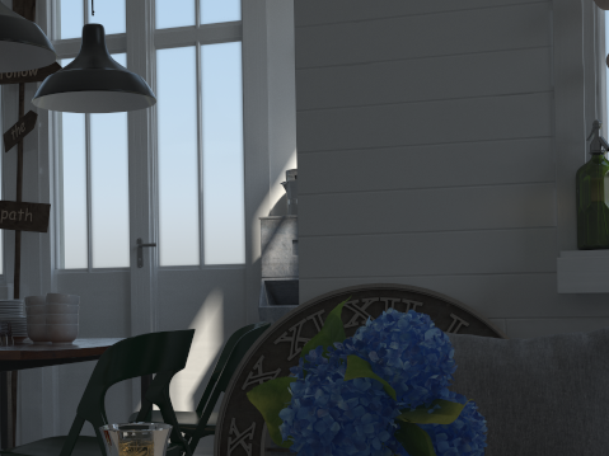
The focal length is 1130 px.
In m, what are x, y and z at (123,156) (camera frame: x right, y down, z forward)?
(-1.09, -0.43, 6.77)

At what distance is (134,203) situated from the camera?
6.66 m

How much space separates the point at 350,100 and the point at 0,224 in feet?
10.9

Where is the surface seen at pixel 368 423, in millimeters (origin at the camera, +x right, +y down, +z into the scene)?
(63, 194, 1122)

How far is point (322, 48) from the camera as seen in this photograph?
4025mm

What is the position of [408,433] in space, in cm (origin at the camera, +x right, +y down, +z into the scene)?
(11, 21, 118)

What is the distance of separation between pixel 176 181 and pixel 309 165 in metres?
2.78

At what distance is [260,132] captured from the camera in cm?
650

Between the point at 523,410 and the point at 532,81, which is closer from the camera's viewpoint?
the point at 523,410

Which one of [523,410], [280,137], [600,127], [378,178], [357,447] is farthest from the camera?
[280,137]

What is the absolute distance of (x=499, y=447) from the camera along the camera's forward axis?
123 inches

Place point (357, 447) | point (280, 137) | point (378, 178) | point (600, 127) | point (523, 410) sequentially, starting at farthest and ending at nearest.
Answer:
point (280, 137), point (378, 178), point (600, 127), point (523, 410), point (357, 447)

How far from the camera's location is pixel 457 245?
12.7 feet

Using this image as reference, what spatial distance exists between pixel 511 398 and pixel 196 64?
3.98 metres

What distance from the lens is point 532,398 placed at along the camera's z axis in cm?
316

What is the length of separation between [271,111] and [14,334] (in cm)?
233

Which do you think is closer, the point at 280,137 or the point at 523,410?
the point at 523,410

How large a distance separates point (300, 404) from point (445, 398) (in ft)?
0.55

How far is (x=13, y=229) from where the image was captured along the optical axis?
21.7 ft

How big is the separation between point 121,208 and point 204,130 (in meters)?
0.69

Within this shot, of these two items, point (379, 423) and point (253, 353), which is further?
point (253, 353)

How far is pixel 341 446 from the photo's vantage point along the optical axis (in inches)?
44.3

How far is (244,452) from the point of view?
12.7 ft
